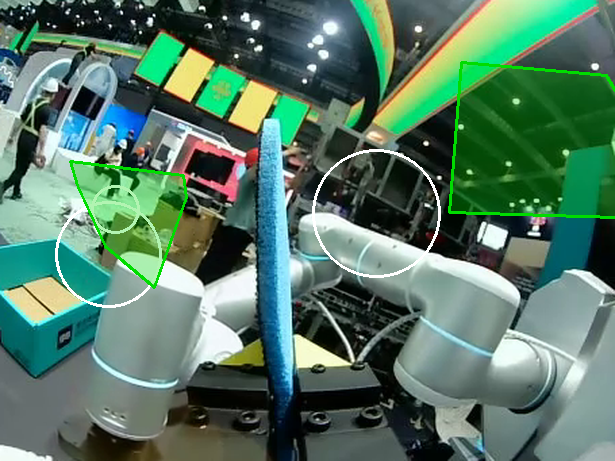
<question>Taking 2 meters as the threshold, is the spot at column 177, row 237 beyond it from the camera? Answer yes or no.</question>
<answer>Yes.</answer>
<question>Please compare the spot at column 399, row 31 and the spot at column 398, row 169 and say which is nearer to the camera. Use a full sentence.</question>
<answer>Of the spot at column 399, row 31 and the spot at column 398, row 169, the shallower in depth is the spot at column 398, row 169.</answer>
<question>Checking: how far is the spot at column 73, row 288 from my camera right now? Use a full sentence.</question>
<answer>Seen from the camera, the spot at column 73, row 288 lies at a depth of 0.65 meters.</answer>
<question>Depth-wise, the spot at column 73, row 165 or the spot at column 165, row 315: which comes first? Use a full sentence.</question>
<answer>Between the spot at column 73, row 165 and the spot at column 165, row 315, the lens is nearest to the spot at column 165, row 315.</answer>
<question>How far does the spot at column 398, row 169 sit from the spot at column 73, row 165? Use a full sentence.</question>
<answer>Taking depth into account, the spot at column 73, row 165 and the spot at column 398, row 169 are 5.41 meters apart.</answer>
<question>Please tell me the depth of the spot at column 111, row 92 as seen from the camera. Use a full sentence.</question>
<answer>The spot at column 111, row 92 is at a depth of 4.58 meters.</answer>
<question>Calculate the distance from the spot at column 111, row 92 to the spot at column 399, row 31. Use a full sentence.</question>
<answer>The Euclidean distance from the spot at column 111, row 92 to the spot at column 399, row 31 measures 6.06 meters.</answer>
